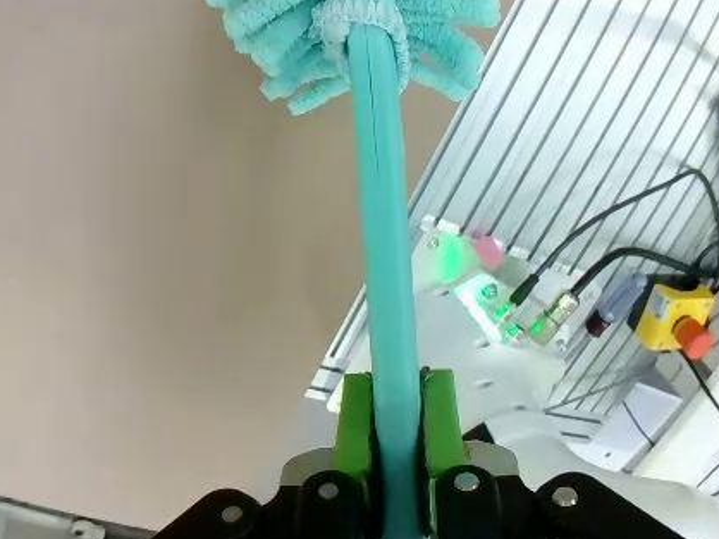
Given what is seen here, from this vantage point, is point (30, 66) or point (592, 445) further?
point (592, 445)

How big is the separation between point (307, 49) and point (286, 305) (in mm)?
296

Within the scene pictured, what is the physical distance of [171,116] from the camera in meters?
0.34

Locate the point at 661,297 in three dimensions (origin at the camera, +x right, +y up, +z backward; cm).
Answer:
(35.0, -3.4, -66.6)

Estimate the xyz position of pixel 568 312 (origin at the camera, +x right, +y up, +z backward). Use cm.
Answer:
(20.9, -4.4, -60.0)

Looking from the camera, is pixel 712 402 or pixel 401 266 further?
pixel 712 402

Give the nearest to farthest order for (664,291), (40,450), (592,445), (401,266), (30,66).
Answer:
(401,266) → (30,66) → (40,450) → (664,291) → (592,445)

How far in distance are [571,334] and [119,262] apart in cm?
51.7

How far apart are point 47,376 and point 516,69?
0.47 metres

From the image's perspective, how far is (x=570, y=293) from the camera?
598 millimetres

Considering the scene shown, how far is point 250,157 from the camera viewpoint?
0.37m

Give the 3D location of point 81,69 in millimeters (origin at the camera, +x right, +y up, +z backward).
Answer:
(-158, 111, -316)

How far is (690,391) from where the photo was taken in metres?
0.71

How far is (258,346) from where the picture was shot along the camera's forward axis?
1.455 feet

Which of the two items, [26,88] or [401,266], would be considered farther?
[26,88]

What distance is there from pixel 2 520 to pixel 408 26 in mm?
2101

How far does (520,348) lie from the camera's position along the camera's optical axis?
58.9 cm

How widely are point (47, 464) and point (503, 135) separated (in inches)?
19.63

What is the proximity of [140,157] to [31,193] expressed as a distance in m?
0.07

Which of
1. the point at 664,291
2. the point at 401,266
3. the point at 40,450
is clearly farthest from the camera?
the point at 664,291

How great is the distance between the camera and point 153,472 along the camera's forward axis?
1.610 ft

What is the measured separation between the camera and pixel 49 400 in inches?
16.92

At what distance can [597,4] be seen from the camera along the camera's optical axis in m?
0.51
